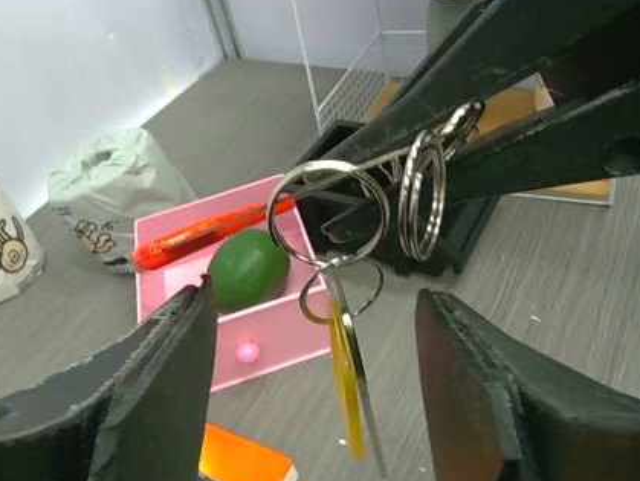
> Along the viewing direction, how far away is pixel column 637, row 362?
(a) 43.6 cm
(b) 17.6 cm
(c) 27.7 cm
(a)
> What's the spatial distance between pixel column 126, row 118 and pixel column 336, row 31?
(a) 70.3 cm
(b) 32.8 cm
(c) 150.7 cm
(b)
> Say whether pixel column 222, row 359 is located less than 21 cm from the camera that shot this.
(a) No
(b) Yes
(a)
